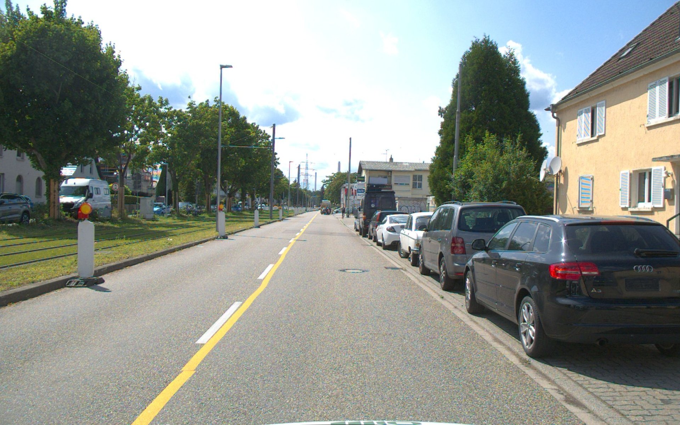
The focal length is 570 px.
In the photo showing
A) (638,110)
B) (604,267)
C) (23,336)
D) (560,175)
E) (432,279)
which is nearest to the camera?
(604,267)

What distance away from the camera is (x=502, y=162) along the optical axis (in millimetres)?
31335

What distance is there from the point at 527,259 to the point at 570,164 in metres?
22.3

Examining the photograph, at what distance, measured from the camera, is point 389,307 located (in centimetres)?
898

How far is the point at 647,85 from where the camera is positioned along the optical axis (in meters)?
20.4

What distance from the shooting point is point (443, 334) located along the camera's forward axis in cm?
715

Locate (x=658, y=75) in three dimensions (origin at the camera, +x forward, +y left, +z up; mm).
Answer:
(19806, -10824, 4413)

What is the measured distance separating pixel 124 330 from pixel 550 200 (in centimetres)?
2731

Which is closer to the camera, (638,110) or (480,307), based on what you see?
(480,307)

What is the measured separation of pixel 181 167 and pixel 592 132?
131 ft

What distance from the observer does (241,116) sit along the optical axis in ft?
244

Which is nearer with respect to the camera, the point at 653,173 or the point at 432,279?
the point at 432,279

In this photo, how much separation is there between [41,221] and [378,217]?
17.1 metres

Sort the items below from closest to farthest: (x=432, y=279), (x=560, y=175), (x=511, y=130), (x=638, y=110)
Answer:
(x=432, y=279) → (x=638, y=110) → (x=560, y=175) → (x=511, y=130)

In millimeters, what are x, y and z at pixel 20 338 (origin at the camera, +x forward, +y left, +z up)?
(6698, 3810, -1447)

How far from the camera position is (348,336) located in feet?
22.7

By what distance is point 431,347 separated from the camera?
6.47 meters

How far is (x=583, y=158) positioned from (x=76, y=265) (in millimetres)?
20928

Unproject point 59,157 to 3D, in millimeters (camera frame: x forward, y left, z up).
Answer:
(31765, 15904, 2719)

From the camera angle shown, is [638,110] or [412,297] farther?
[638,110]

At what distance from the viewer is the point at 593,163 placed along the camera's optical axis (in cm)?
2436

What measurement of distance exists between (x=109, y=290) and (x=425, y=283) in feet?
20.7

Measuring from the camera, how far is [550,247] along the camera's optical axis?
19.1 ft
